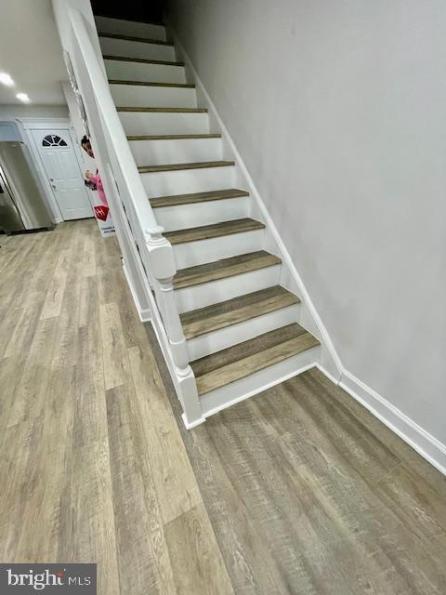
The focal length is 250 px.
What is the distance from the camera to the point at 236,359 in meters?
1.51

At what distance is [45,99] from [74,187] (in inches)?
69.1

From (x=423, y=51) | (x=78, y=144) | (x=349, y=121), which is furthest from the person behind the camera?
(x=78, y=144)

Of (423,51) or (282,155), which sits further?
(282,155)

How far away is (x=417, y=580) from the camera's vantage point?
33.5 inches

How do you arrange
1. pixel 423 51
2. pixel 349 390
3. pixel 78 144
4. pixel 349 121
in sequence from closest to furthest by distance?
1. pixel 423 51
2. pixel 349 121
3. pixel 349 390
4. pixel 78 144

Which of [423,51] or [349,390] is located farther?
[349,390]

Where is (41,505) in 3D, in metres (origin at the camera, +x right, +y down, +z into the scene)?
(-0.79, 0.90, 1.09)

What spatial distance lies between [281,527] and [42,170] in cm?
771

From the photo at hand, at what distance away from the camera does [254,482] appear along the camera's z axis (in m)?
1.13

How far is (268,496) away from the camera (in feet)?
3.53

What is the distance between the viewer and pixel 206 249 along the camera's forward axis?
174 centimetres

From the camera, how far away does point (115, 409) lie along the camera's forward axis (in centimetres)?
150

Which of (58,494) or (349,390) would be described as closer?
(58,494)

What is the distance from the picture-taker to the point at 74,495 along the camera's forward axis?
1.12 m

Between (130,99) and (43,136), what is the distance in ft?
17.3

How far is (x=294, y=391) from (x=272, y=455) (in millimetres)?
413

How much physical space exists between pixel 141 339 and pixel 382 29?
215 cm

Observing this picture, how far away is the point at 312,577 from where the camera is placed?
869mm

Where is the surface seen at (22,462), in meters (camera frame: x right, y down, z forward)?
(-1.01, 0.83, 1.26)

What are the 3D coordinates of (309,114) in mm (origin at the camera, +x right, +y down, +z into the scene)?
(454, -954, 1312)

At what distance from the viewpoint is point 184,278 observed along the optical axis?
62.4 inches

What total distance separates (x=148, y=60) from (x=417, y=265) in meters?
2.92
